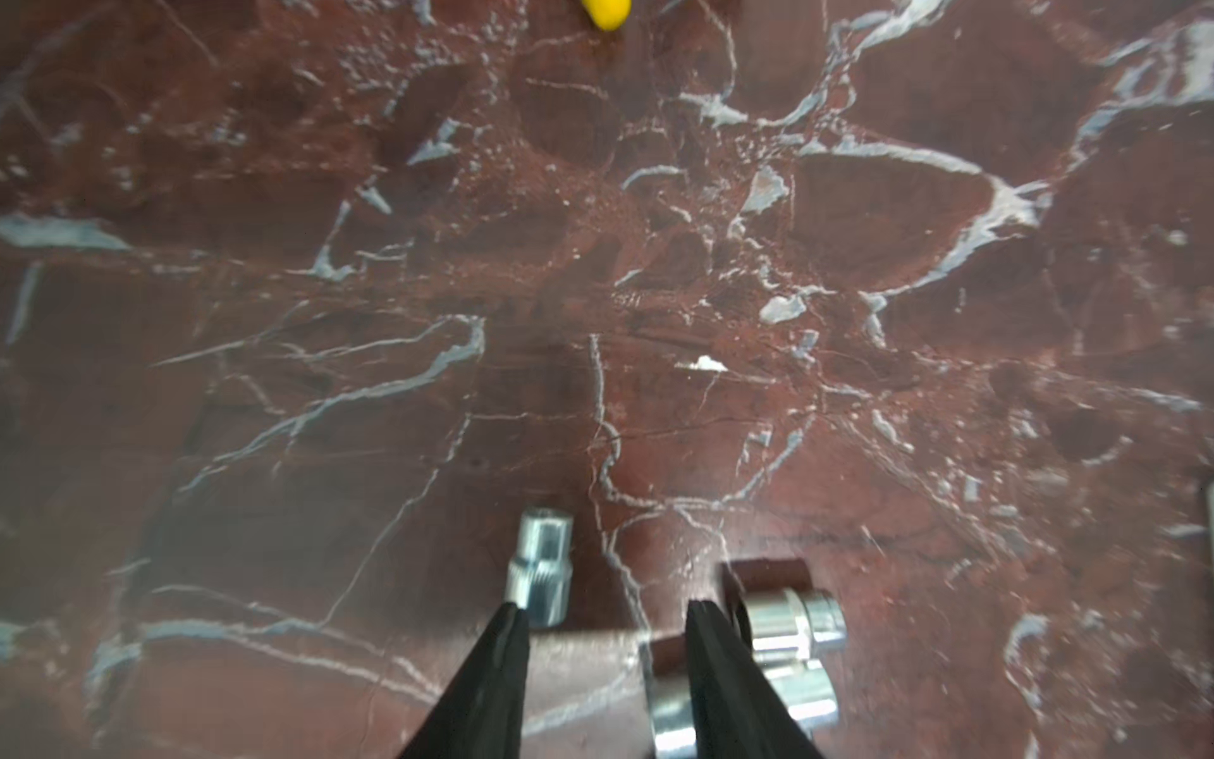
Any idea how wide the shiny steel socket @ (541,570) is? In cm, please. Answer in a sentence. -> To fit around the shiny steel socket @ (541,570), the fingers should spread 1.6 cm.
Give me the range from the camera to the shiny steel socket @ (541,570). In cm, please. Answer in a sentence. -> Seen from the camera, the shiny steel socket @ (541,570) lies at a depth of 10.6 cm.
